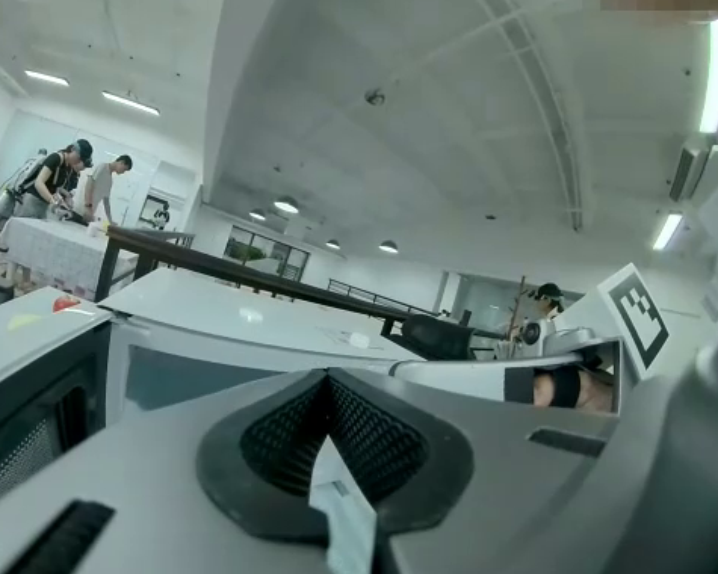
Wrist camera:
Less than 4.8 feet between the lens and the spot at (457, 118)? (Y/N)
N.
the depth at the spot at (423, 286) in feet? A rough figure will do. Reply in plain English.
19 feet from the camera.
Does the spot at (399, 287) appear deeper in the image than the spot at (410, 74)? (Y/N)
Y.
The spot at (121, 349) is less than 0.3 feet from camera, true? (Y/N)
N.
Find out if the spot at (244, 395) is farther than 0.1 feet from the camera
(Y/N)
Y.
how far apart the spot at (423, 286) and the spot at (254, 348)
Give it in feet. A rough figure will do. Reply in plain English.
That's roughly 19 feet.
